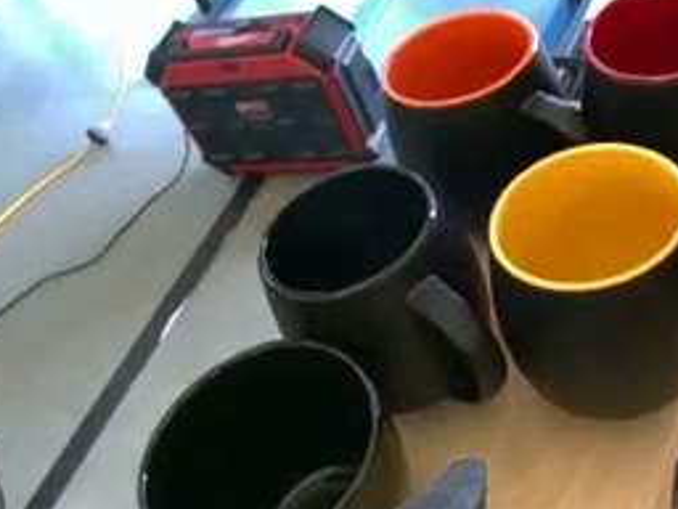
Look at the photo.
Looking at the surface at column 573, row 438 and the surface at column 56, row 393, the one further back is the surface at column 56, row 393.
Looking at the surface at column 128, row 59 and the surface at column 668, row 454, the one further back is the surface at column 128, row 59.
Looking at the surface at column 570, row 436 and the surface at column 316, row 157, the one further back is the surface at column 316, row 157.
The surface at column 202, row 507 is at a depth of 39.2 centimetres.
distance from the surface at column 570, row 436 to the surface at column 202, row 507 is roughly 17.6 centimetres
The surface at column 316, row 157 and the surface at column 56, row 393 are 81.9 centimetres apart.
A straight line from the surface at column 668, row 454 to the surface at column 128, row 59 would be 301.1 centimetres long.
